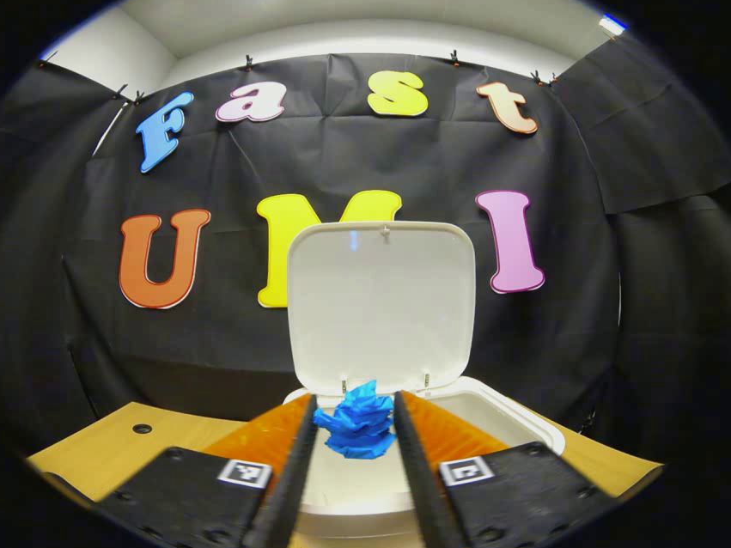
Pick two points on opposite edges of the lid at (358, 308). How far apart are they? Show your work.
Actual size ≈ 17.8 cm
Opposite edges: (288, 308), (473, 308)
Size in the image = 473 - 288 = 185 px
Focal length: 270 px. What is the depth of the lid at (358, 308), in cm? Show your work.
Distance = focal length · actual size / size in the image = 270 · 17.8 / 185 = 26.0 cm
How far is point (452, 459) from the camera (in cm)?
7.2
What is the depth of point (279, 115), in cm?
61.9
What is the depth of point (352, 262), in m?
0.24
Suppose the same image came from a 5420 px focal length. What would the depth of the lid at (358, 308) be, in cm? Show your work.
Distance = focal length · actual size / size in the image = 5420 · 17.8 / 185 = 521.5 cm
